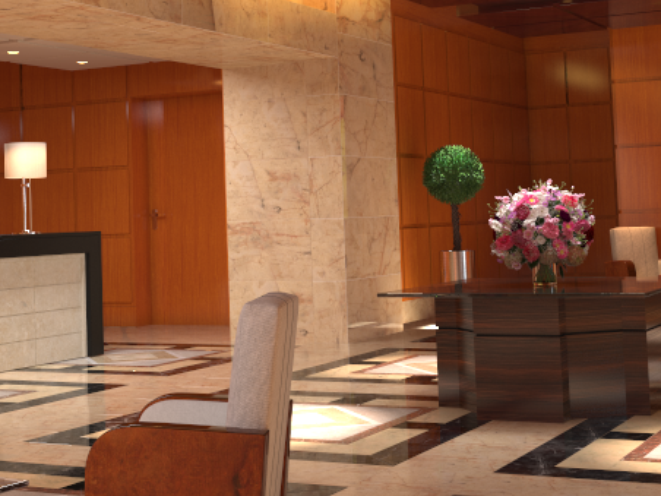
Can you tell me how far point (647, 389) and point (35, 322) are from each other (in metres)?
5.72

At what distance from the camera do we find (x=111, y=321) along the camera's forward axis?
50.3 feet

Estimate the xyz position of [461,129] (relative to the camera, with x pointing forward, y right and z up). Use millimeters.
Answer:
(16256, 1642, 1490)

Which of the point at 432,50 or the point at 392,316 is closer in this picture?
the point at 392,316

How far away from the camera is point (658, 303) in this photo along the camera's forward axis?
8015 millimetres

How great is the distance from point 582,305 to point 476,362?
0.71m

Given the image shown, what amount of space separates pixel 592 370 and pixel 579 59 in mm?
11350

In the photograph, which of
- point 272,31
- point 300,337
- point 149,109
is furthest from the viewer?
point 149,109

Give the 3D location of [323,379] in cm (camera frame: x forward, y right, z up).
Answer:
(983, -5, -97)

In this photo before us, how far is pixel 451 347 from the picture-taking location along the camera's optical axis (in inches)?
325

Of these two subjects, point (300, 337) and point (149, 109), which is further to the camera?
point (149, 109)

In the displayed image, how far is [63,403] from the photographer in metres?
8.98

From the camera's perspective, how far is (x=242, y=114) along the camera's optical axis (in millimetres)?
12885

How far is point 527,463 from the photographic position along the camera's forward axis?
21.0 feet

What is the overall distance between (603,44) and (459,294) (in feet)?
37.6

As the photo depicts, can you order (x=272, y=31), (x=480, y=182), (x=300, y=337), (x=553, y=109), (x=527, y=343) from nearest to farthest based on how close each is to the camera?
(x=527, y=343)
(x=272, y=31)
(x=300, y=337)
(x=480, y=182)
(x=553, y=109)

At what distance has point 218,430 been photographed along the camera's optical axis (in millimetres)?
4025

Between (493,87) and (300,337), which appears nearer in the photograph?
(300,337)

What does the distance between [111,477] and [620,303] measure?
4.43 metres

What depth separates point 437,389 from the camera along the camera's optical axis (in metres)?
9.08

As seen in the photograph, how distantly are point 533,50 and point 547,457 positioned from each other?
507 inches

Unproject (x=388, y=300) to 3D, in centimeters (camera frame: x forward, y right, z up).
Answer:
(1333, 59, -53)

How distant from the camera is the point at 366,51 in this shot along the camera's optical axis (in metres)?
13.0
